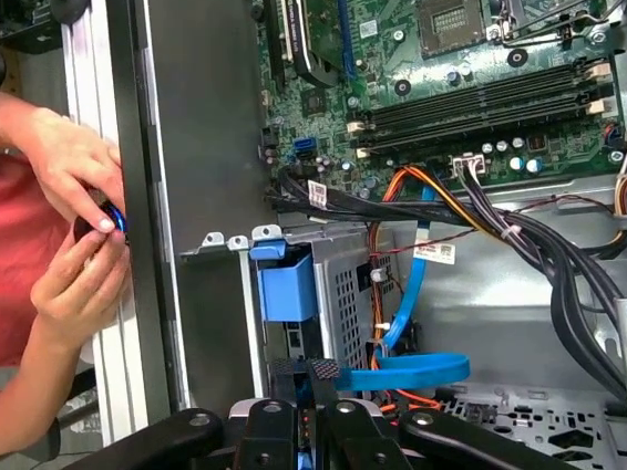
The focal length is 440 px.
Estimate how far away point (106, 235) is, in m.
0.449
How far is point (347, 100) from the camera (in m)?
0.345
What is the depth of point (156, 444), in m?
0.098
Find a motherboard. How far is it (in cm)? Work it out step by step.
Location: (434, 54)
Opposite edges: (260, 69), (613, 69)
Apparent span = 613 - 260 = 353 px
True span ≈ 24.9 cm
Depth = focal length · true span / apparent span = 440 · 24.9 / 353 = 31.0 cm
